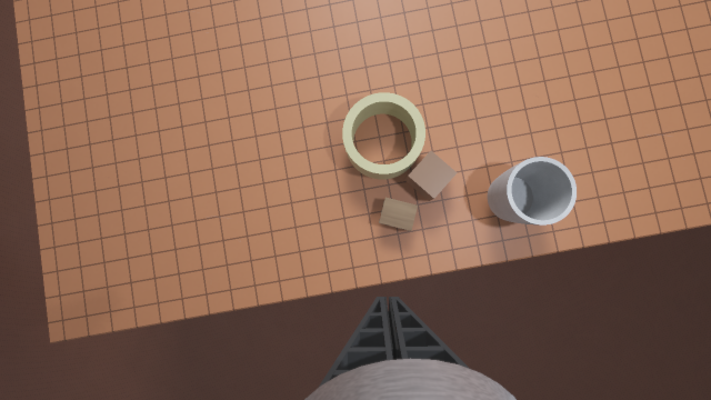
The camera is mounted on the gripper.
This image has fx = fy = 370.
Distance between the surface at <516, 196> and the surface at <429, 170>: 12.4 centimetres
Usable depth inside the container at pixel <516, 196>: 8.1 centimetres
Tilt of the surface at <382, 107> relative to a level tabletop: 89 deg
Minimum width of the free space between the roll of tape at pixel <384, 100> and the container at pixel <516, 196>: 9.5 centimetres
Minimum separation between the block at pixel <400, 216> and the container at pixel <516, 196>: 8.9 centimetres
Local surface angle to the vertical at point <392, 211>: 90 deg
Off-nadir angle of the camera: 5 deg
